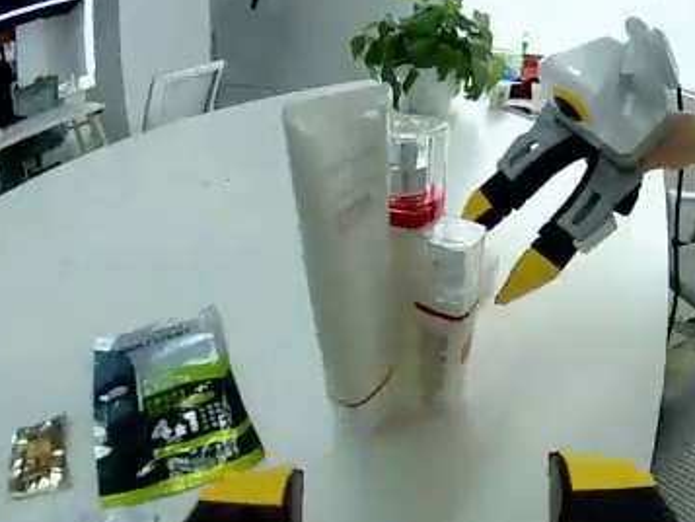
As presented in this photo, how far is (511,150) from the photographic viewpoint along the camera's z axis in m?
0.28

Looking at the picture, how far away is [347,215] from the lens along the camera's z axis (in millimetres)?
159

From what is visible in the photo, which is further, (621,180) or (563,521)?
(621,180)

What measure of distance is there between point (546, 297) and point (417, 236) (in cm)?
19.8

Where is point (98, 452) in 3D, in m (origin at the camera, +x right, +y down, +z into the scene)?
(-0.173, 0.122, 0.216)

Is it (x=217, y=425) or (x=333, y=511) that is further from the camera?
(x=217, y=425)

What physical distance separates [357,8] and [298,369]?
9.312 ft

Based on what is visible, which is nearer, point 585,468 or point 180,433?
point 585,468

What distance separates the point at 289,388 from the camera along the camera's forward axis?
0.871 ft

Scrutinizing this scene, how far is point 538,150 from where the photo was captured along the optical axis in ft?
0.85

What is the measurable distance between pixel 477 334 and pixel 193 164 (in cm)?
59.4

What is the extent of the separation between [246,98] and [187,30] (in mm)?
994

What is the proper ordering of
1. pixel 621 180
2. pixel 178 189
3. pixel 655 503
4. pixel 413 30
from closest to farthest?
pixel 655 503 → pixel 621 180 → pixel 178 189 → pixel 413 30

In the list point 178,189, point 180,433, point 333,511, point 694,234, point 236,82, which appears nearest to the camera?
point 333,511

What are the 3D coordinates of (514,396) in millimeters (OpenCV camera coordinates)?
(108, 90, 244)

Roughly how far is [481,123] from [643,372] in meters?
0.79

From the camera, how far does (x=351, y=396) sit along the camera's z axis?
0.21m

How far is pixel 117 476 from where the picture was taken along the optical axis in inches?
7.99

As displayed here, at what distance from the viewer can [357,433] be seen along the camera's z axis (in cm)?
23.2

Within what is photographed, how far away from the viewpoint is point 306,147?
0.447ft

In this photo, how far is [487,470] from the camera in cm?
20.1

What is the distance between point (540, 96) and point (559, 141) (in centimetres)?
113.7

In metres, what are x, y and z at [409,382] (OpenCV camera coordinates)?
(0.036, 0.074, 0.239)
